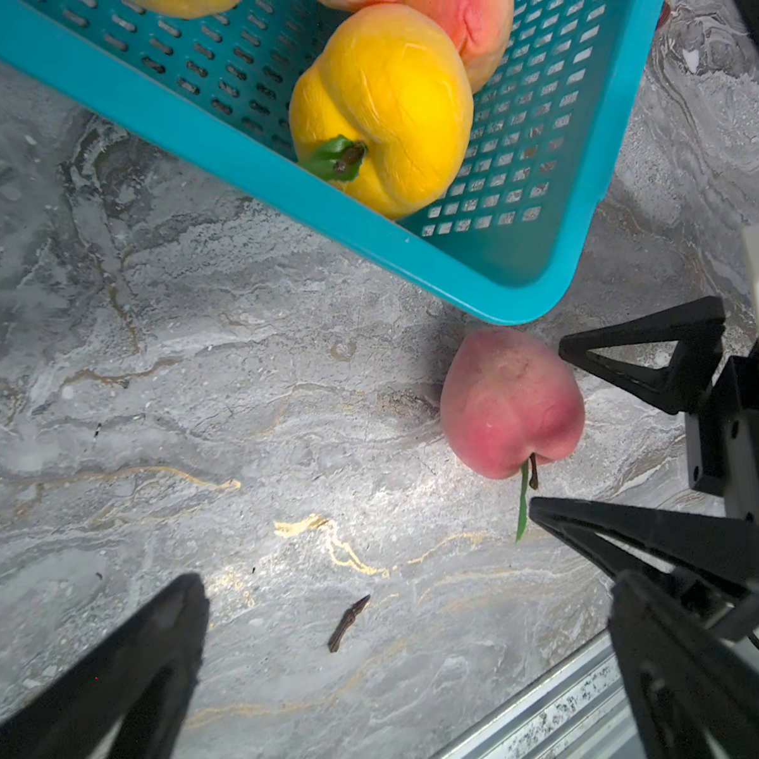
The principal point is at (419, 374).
Using camera axes x right, y down, z forward, what displacement in m would take the gripper's fingertips to the big pink peach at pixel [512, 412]?
[0.049, -0.026, 0.112]

